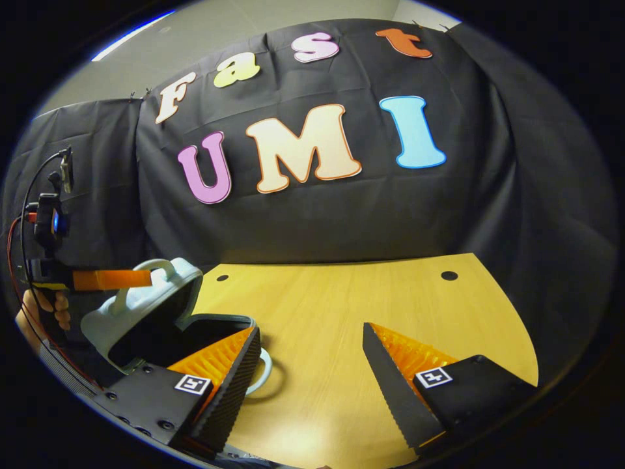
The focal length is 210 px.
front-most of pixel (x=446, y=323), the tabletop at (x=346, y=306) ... pixel (x=446, y=323)
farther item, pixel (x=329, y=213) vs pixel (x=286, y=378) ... pixel (x=329, y=213)
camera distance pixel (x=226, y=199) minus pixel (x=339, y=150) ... 0.106 m
